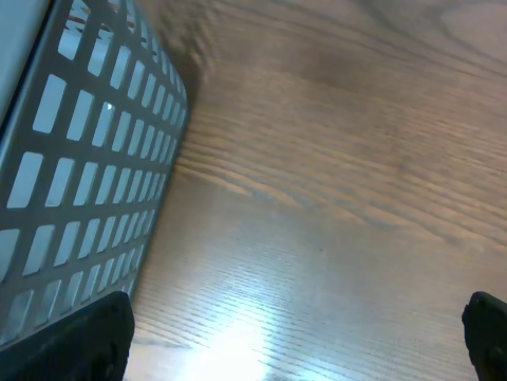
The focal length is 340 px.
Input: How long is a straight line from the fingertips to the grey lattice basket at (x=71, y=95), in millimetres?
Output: My estimate: 158 mm.
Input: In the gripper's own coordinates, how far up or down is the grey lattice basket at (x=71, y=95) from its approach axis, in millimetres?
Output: The gripper should go 40 mm up.
